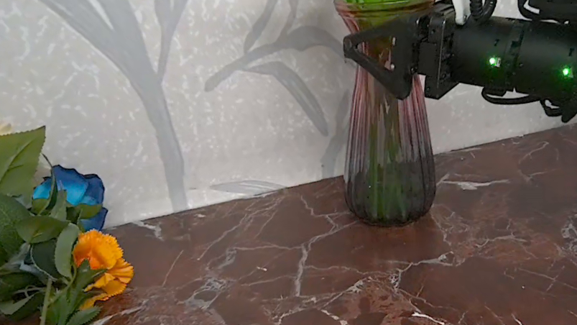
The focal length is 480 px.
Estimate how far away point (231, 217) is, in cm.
57.0
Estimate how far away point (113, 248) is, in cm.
44.4
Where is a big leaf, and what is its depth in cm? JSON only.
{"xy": [3, 162], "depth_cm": 45.6}
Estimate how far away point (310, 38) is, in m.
0.618
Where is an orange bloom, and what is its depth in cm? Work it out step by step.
Pixel: (100, 249)
Opposite edges: (94, 230), (112, 296)
Span in the image = √((112 − 94)² + (296 − 230)²) = 68 px
Physical span ≈ 6.0 cm
Distance from the camera = focal length × physical span ÷ span in the image = 480 × 6.0 ÷ 68 = 42.4 cm
